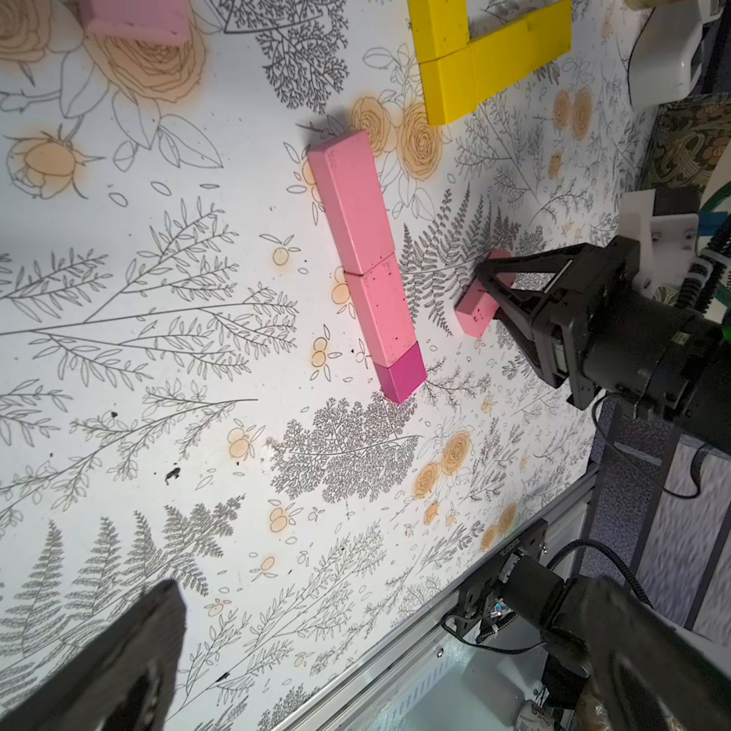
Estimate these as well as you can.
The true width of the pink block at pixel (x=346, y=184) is 3.1 centimeters.
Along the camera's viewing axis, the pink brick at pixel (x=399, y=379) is 26.4 centimeters out.
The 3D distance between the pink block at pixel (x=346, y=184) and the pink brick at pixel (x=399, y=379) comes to 11.6 centimeters.
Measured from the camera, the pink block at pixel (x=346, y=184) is 19.8 centimeters away.
